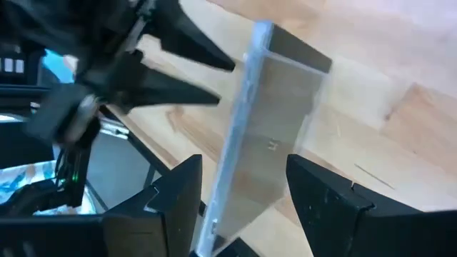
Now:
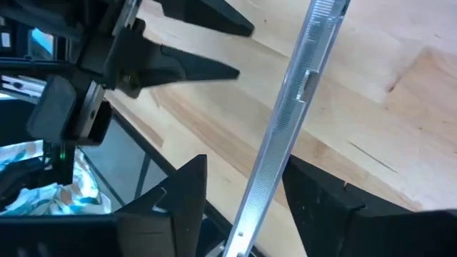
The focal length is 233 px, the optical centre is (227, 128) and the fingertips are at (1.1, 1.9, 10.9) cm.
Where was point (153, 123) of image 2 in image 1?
[170, 147]
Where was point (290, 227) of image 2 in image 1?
[299, 239]
